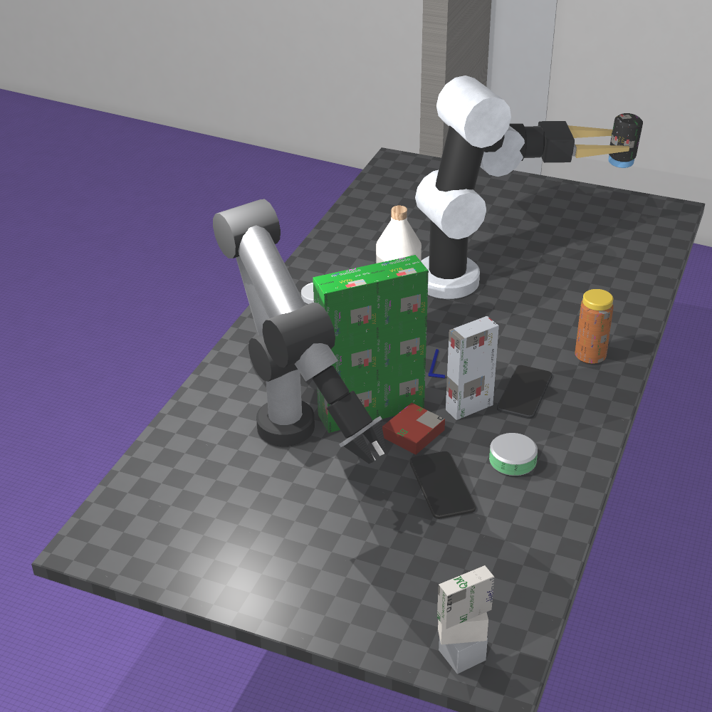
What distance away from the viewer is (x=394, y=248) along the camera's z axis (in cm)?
226.6

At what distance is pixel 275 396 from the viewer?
213.9 centimetres

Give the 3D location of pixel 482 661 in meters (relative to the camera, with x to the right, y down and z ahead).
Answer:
(0.190, 0.460, 1.778)

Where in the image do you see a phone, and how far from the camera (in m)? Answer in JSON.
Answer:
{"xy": [442, 485], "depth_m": 2.079}

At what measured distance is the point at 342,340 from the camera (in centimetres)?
209.5

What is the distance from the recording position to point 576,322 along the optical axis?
2489 millimetres

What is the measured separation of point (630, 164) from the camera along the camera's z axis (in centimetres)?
262.3

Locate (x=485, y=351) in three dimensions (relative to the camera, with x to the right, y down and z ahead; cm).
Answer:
(23.9, -0.9, 217.5)

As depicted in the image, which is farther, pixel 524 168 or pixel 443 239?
pixel 524 168

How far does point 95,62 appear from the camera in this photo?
521.4 cm

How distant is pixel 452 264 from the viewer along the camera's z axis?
2541 millimetres

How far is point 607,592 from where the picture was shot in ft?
9.910

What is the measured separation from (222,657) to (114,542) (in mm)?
979

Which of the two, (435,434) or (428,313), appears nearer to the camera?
(435,434)

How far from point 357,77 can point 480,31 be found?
0.662m

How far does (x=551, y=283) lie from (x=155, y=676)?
1.318 m

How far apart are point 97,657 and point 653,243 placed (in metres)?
1.656
